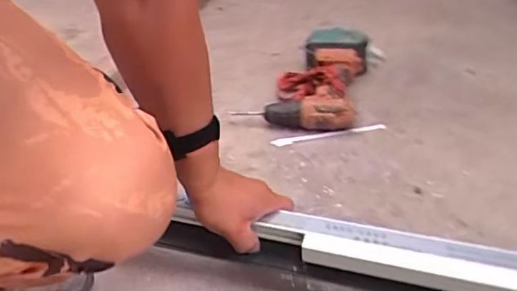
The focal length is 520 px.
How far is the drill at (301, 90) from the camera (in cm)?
100.6
